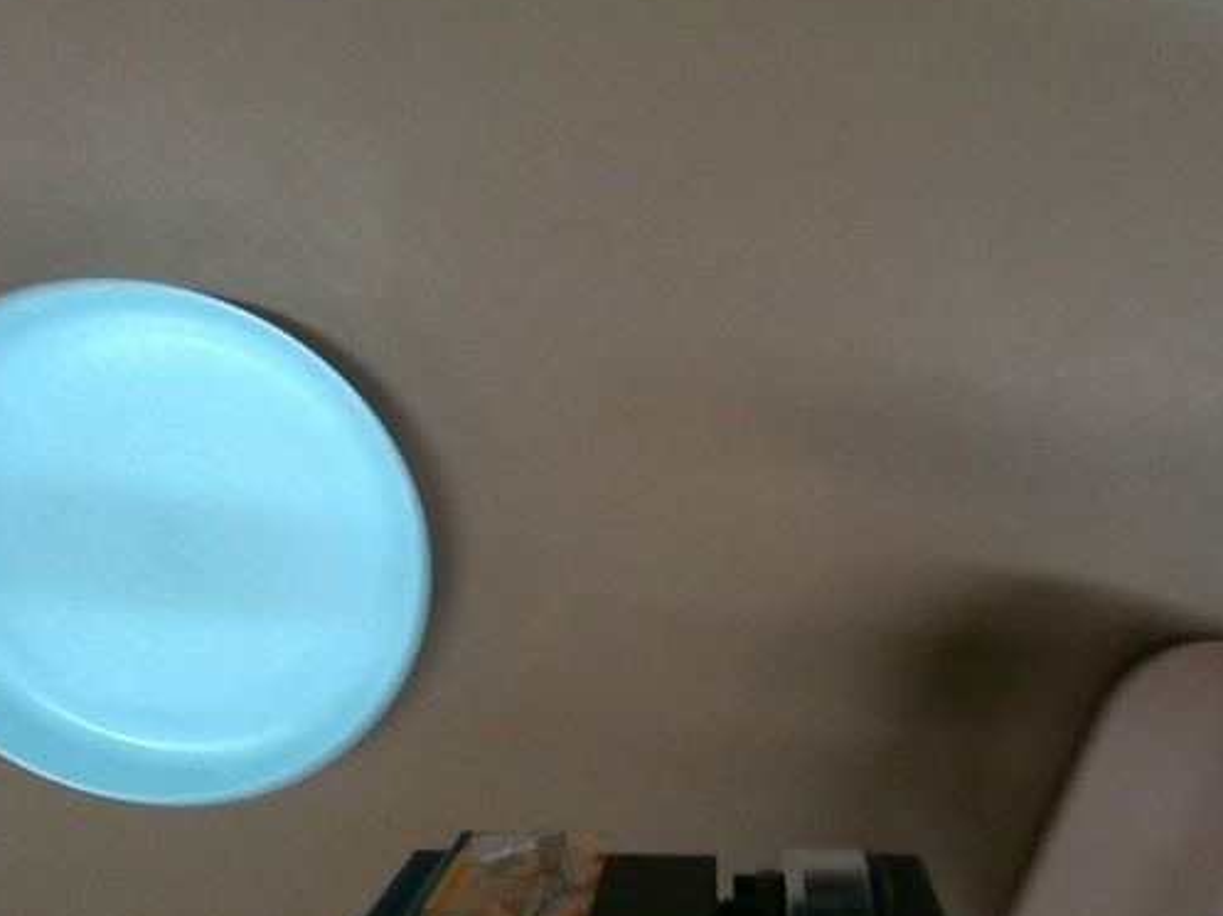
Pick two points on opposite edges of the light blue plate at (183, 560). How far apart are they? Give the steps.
Real span ≈ 18.5 cm
Opposite edges: (179, 291), (179, 803)
Span in the image = 803 - 291 = 512 px
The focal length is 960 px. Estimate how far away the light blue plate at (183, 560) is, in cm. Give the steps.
Depth = focal length × real span / span in the image = 960 × 18.5 / 512 = 34.7 cm
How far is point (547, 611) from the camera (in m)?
0.368
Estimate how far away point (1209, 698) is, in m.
0.349
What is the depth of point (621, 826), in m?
0.394
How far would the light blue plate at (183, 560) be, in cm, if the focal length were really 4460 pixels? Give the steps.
Depth = focal length × real span / span in the image = 4460 × 18.5 / 512 = 161.2 cm
